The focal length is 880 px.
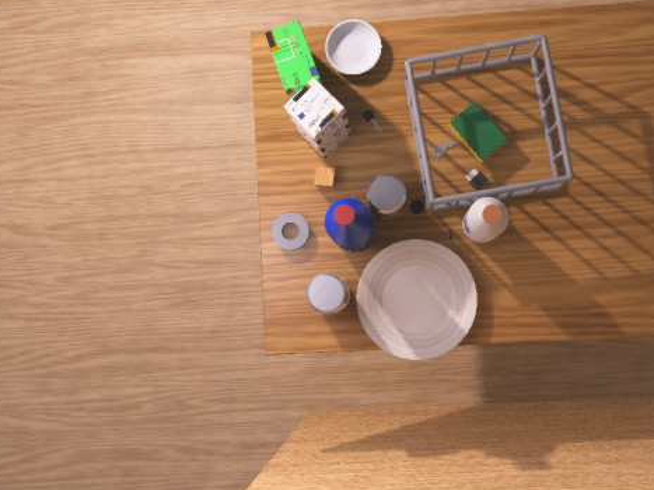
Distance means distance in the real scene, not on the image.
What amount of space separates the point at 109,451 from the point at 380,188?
4.383 ft

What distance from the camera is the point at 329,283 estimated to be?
4.741 ft

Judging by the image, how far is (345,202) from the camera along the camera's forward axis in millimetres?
1367

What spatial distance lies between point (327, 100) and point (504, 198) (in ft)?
1.255

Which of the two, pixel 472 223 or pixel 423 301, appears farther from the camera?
pixel 423 301

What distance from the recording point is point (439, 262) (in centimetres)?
154.4

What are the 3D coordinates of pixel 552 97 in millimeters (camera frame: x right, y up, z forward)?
(371, 243, 1438)

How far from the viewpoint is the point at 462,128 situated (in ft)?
5.031

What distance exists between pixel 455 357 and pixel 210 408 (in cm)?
67.4

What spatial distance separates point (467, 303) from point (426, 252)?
0.369 feet

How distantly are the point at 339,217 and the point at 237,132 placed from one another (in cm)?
121.6

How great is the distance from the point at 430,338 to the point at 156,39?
1.358 metres

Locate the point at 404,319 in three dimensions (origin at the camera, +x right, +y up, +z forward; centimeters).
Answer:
(13.6, -13.2, 154.9)

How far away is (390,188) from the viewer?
144.8cm

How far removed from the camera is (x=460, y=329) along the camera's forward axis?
5.003ft

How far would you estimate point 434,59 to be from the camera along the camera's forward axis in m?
1.458

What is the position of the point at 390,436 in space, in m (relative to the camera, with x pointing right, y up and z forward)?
(0.132, -0.400, 1.841)

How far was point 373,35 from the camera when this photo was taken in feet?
5.173

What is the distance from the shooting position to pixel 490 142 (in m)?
1.528
